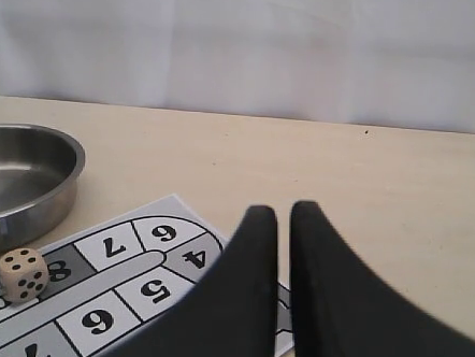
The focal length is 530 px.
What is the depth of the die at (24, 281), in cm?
38.7
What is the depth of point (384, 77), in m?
0.702
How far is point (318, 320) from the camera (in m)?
0.071
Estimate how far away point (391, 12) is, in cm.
66.5
